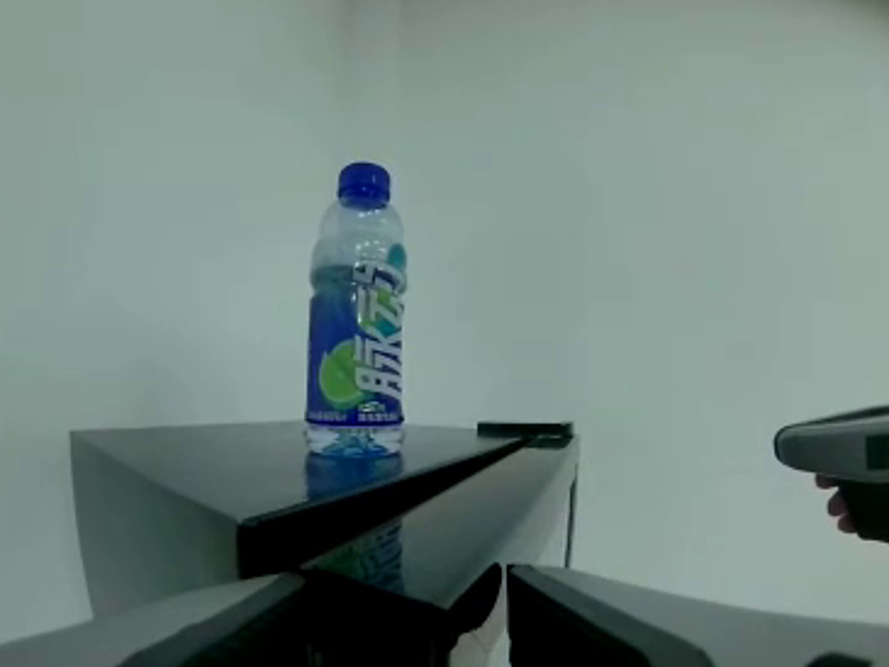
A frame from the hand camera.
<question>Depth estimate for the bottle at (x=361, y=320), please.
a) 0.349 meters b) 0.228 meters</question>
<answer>b</answer>
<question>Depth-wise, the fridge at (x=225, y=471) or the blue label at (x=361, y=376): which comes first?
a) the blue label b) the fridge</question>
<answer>b</answer>
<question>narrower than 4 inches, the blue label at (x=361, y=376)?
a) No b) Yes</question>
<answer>b</answer>
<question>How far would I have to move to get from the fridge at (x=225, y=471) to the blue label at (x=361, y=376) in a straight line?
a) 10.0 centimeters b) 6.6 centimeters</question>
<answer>a</answer>
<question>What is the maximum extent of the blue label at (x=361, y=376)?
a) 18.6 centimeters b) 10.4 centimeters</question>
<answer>b</answer>
